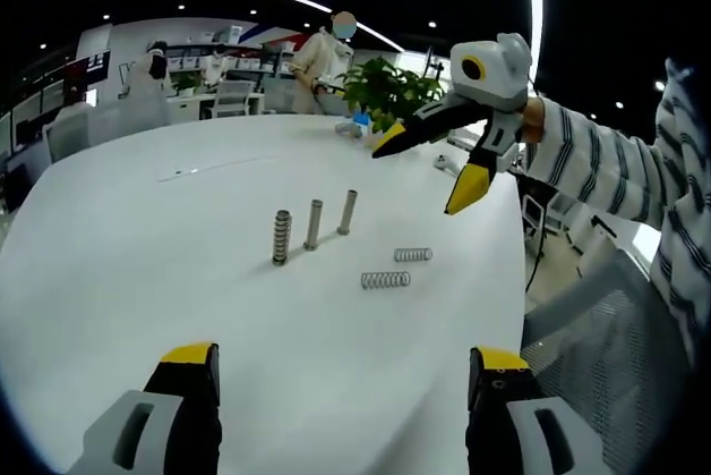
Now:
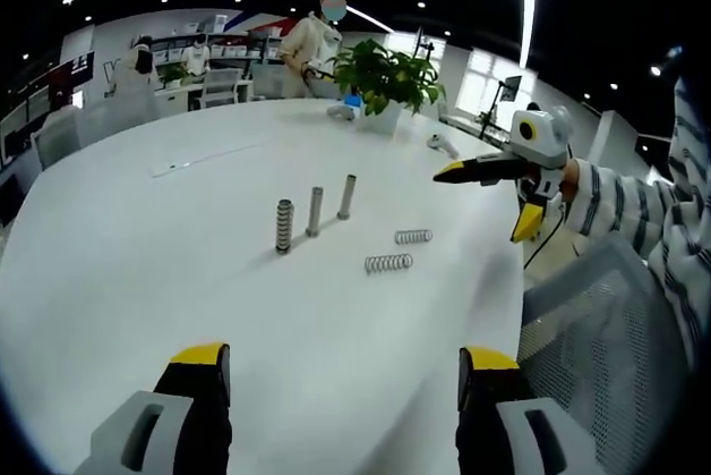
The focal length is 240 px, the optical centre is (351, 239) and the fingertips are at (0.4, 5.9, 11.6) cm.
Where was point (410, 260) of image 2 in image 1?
[408, 278]
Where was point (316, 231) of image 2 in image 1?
[314, 245]
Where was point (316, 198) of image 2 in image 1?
[315, 211]
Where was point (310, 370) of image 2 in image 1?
[302, 380]
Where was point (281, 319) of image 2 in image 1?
[274, 328]
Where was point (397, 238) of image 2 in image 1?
[397, 256]
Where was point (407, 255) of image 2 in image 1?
[405, 273]
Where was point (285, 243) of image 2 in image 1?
[282, 254]
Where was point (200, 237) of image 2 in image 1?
[200, 243]
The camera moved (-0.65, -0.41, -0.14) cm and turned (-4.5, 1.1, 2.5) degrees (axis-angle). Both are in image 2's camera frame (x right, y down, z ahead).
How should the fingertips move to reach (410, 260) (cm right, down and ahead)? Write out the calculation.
Same point in image 1: (408, 278)
Lens distortion: small
Corrected for the turn = (408, 278) rotated by (4.5, -1.1, -2.5) degrees = (404, 256)
Shift in x = 404 - 410 = -6 px, too small to triangulate
Depth by eye ≈ 26.4 cm
Right of the camera ≈ 6.7 cm
Down from the camera ≈ 2.4 cm
Offset = (right, down, depth) - fingertips = (6.7, 2.4, 26.4) - (0.4, 5.9, 11.6) = (6.3, -3.5, 14.8) cm
Would closing now pinch that exact spot? no
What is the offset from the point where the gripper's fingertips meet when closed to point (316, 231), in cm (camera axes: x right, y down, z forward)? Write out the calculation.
Same point in image 1: (314, 245)
Lens distortion: small
Corrected for the turn = (314, 245) rotated by (4.5, -1.1, -2.5) degrees = (309, 228)
Shift in x = 309 - 316 = -7 px, too small to triangulate
Depth by eye ≈ 27.0 cm
Right of the camera = (x - centre x) × depth / focal length = (316 - 351) × 27.0 / 240 = -3.9 cm
Down from the camera = (y - centre y) × depth / focal length = (231 - 239) × 27.0 / 240 = -0.9 cm
Offset = (right, down, depth) - fingertips = (-3.9, -0.9, 27.0) - (0.4, 5.9, 11.6) = (-4.3, -6.8, 15.4) cm
Would closing now pinch that exact spot? no
